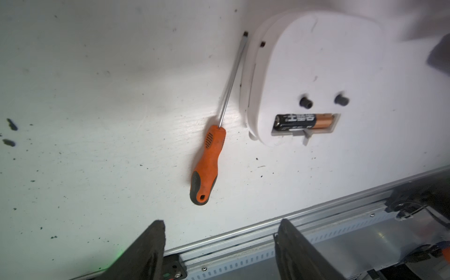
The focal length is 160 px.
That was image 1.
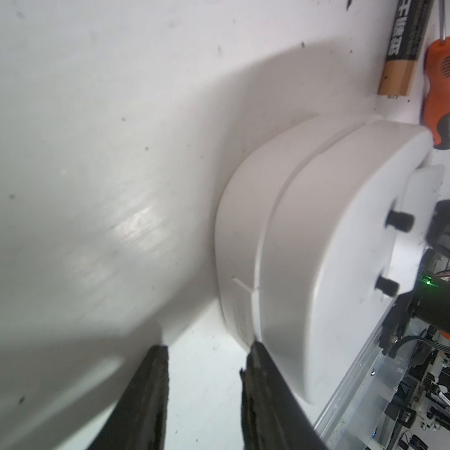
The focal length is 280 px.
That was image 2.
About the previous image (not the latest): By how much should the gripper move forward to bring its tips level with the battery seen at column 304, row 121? 5.1 centimetres
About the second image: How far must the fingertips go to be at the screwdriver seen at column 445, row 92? 22.6 centimetres
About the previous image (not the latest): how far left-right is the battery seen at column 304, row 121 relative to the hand right 6.3 centimetres
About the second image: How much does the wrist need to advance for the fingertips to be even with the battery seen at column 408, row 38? 9.2 centimetres
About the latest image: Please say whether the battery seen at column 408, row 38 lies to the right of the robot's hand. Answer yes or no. yes
